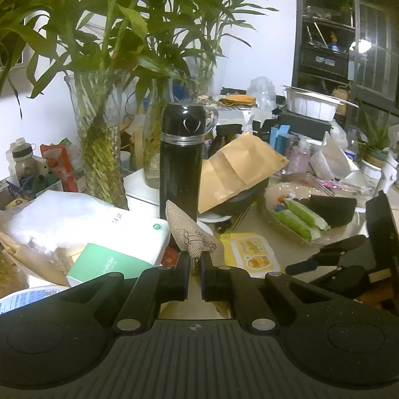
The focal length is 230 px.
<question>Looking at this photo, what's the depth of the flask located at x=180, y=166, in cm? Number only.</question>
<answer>31.7</answer>
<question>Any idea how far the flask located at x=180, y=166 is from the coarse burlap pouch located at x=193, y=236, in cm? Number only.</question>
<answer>18.4</answer>
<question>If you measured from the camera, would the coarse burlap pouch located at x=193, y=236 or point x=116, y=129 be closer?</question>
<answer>coarse burlap pouch located at x=193, y=236</answer>
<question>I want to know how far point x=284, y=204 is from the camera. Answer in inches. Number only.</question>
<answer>19.5</answer>
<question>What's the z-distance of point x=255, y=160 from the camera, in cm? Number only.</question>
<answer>45.3</answer>
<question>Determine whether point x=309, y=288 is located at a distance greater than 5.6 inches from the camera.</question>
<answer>Nope.</answer>
